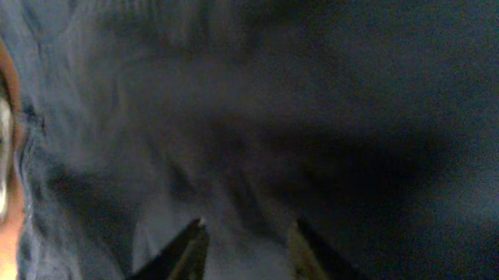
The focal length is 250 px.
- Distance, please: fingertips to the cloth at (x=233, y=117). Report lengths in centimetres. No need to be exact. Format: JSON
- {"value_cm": 5}
